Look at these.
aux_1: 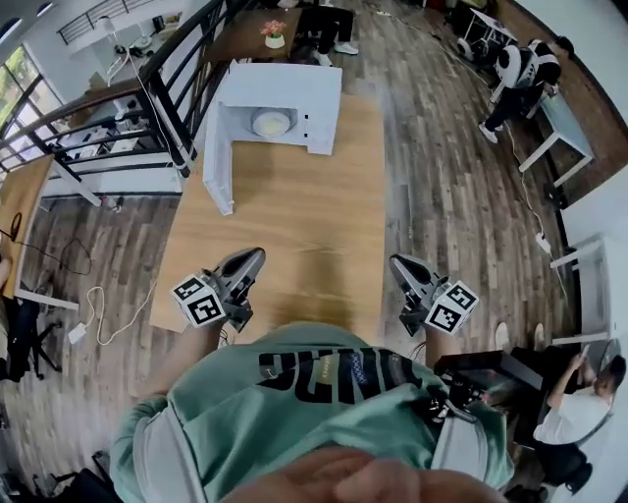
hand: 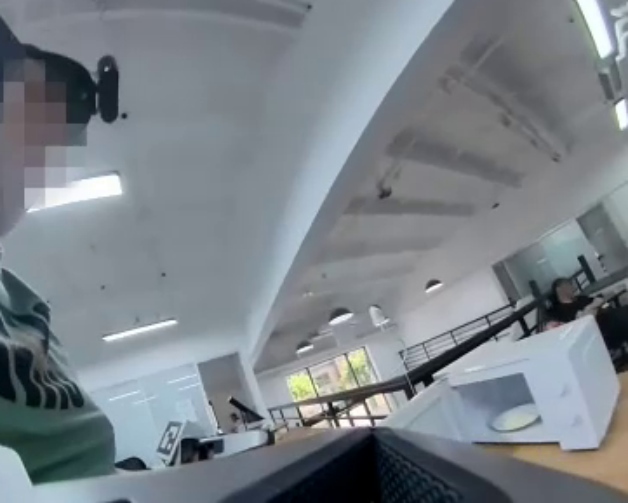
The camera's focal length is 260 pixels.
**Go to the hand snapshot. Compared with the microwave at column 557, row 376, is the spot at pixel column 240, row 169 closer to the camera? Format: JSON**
{"estimate": false}

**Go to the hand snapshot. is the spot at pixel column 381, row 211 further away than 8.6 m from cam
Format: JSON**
{"estimate": false}

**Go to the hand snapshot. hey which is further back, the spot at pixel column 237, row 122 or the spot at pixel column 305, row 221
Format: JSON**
{"estimate": "spot at pixel column 237, row 122"}

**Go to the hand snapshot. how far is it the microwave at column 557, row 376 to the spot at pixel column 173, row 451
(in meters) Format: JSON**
{"estimate_m": 0.70}

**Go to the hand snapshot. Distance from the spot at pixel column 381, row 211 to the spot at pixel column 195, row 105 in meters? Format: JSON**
{"estimate_m": 3.37}

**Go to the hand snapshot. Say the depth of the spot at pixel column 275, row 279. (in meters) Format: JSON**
{"estimate_m": 2.81}

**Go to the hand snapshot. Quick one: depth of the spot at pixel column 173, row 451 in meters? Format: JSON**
{"estimate_m": 0.28}

